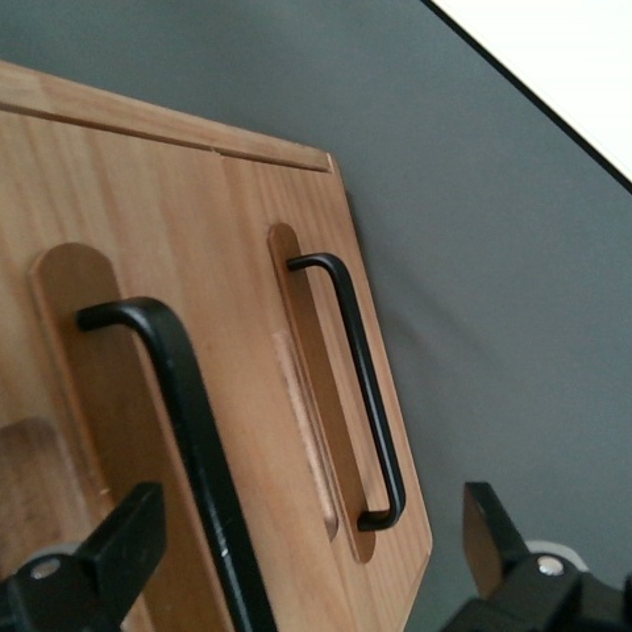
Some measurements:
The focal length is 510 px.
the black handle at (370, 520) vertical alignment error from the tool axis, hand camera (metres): down 0.09
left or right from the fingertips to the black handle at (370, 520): right
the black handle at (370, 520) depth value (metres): 0.31
